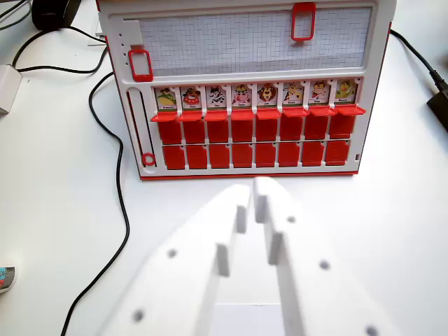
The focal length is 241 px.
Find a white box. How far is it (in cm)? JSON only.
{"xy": [6, 86], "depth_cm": 38.7}
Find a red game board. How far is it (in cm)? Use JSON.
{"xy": [245, 91], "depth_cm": 29.1}
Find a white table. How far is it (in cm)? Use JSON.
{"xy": [56, 210], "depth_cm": 33.7}
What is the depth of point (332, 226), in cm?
32.1
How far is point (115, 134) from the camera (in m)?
0.374
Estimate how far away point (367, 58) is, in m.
0.265
